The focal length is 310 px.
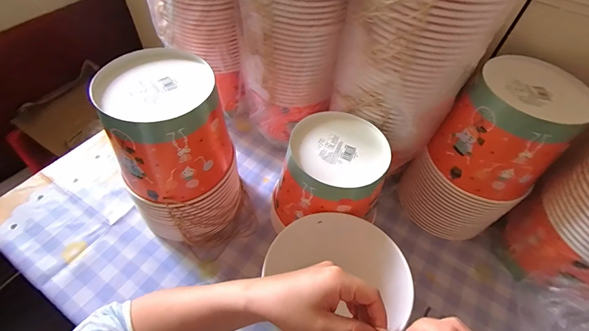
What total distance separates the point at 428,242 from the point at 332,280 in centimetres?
33.3

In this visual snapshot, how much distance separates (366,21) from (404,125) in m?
0.138

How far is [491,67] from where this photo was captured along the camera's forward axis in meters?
0.401

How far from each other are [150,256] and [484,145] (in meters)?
0.501

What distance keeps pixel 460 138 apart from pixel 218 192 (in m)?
0.342

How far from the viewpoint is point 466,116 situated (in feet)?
1.327

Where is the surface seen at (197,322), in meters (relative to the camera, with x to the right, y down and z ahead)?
(-0.097, 0.155, 0.303)

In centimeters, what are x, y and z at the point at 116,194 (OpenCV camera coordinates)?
(-31.3, 5.1, 53.2)

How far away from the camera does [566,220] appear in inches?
15.30

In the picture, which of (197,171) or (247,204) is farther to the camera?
(247,204)

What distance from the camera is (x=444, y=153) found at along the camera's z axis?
44.6cm

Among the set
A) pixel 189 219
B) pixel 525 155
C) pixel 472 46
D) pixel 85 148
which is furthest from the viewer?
pixel 85 148

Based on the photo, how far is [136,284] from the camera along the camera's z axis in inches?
17.71

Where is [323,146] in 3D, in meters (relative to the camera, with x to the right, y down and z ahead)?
(0.039, -0.025, 0.410)

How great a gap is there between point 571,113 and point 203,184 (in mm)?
448

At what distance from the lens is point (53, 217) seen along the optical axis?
0.495 metres

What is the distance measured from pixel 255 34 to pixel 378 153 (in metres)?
0.233

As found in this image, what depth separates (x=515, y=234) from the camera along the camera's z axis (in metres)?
0.475

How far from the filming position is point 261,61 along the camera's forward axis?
0.454 metres

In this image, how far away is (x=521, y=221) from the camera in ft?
1.517

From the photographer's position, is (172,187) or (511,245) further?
(511,245)

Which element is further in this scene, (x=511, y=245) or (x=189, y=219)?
(x=511, y=245)

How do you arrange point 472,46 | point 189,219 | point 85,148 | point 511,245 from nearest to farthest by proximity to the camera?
point 472,46 < point 189,219 < point 511,245 < point 85,148
